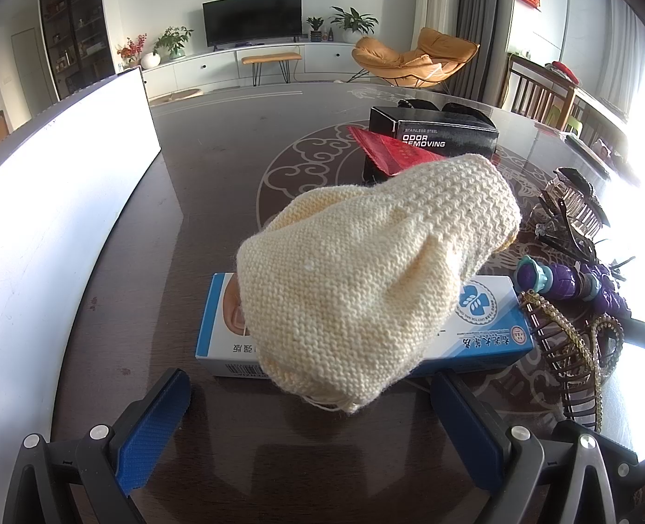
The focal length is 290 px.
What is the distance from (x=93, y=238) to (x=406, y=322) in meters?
0.206

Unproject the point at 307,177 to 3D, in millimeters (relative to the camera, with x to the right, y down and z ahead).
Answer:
(-11, -68, 227)

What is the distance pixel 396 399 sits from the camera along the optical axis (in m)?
0.114

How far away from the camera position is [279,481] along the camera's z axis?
3.51 inches

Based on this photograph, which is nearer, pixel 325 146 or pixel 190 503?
pixel 190 503

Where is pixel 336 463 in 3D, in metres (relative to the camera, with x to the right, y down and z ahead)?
(0.007, 0.079, 0.095)

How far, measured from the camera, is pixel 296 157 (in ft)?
0.827

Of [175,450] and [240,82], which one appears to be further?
[240,82]

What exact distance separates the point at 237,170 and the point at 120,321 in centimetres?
15.5

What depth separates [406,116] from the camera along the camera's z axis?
0.563 feet

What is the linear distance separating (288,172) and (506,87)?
2656mm

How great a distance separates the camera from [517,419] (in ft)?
0.343

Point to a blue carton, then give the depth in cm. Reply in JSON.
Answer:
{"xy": [478, 325], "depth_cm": 11.2}

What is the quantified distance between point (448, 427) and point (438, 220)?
0.247ft

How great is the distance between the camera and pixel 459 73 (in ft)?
6.901

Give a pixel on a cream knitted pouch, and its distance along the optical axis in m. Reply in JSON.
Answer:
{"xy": [376, 274], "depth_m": 0.068}

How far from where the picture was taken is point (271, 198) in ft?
0.673

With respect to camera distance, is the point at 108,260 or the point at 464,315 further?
the point at 108,260

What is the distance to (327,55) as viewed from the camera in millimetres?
2252
